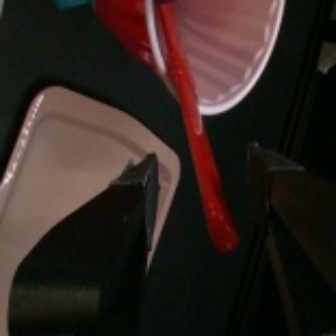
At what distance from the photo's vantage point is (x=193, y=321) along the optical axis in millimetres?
397

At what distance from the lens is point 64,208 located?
0.26 metres

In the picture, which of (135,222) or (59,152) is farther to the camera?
(59,152)

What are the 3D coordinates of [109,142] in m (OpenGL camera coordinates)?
(-0.045, 0.016, -0.267)

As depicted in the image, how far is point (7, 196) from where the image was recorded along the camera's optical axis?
0.755 feet

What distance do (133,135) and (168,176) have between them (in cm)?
4.4

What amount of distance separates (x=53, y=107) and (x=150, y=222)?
0.13 meters

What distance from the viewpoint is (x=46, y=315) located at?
74 millimetres

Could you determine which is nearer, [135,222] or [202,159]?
[135,222]

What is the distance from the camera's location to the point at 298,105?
426mm

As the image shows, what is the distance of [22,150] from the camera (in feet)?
0.74

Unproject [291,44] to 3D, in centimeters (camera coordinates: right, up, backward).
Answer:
(15.1, 11.3, -39.7)

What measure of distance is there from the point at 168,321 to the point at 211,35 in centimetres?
24.0

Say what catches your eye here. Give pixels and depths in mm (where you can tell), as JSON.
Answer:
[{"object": "red cup", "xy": [237, 14], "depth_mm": 210}, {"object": "red knife", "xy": [193, 142]}]

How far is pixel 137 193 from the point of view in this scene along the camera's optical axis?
0.355ft

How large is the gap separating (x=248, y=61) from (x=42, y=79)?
135mm

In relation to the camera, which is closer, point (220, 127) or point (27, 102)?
point (27, 102)

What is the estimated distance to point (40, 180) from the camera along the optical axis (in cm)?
24.3
